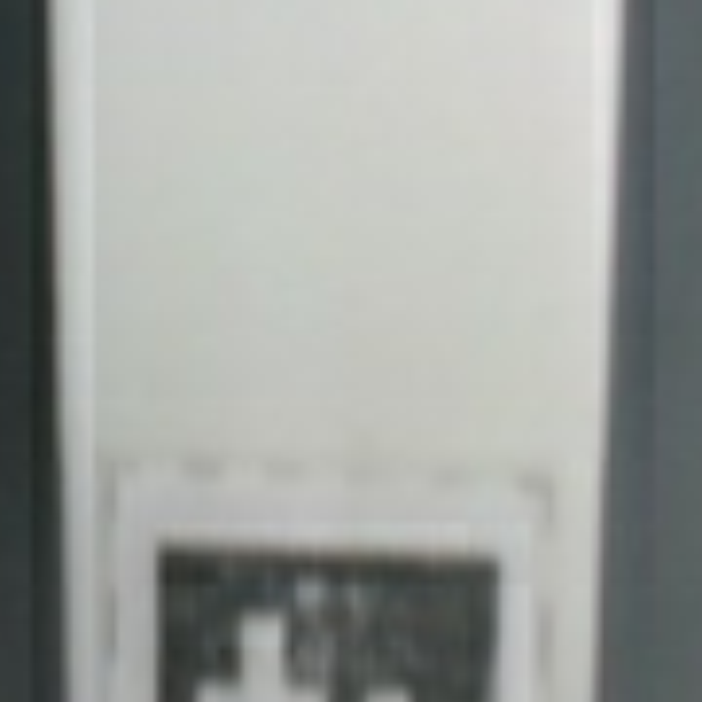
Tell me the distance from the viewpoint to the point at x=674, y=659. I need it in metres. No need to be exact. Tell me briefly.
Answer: The depth of the point at x=674, y=659 is 0.14 m.
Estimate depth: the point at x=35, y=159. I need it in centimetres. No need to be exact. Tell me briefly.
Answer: The point at x=35, y=159 has a depth from the camera of 12 cm.
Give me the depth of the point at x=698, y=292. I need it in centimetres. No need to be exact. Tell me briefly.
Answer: From where the picture was taken, the point at x=698, y=292 is about 13 cm away.
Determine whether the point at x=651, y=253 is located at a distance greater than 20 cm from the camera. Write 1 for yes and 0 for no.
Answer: 0
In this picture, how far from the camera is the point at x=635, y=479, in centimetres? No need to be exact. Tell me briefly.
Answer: From where the picture was taken, the point at x=635, y=479 is about 13 cm away.
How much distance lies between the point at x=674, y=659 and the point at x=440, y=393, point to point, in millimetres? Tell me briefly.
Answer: Between the point at x=674, y=659 and the point at x=440, y=393, the distance is 78 mm.
